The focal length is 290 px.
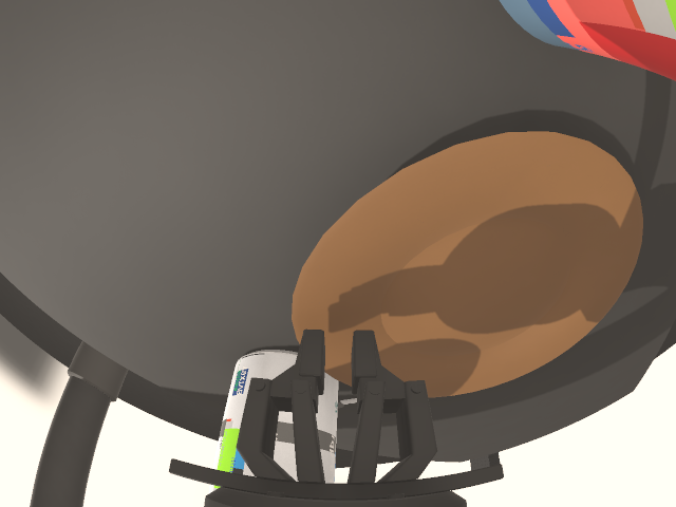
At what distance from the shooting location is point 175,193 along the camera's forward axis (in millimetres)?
100

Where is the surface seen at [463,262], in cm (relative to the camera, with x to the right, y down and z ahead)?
(5.2, 0.4, 11.3)

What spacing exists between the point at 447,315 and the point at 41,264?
280mm

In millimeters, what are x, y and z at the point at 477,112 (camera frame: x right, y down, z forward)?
(44, -45, 77)

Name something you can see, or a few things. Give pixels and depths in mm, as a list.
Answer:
- plate (475, 261): 113 mm

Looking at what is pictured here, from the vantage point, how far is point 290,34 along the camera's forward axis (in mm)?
64

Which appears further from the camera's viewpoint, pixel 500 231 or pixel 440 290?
pixel 440 290

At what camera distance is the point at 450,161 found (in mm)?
72

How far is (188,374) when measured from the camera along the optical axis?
8.59 inches

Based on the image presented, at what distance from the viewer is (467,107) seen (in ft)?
0.249

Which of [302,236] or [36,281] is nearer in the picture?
[302,236]

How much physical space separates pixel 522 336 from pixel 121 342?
30.9cm

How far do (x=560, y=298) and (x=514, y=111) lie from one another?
113 mm

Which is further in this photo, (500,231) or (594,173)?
(500,231)

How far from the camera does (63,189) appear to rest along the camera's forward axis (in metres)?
0.096

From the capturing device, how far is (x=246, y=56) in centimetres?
6.8

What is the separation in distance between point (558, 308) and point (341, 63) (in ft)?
0.545

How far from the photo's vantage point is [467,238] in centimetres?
10.5
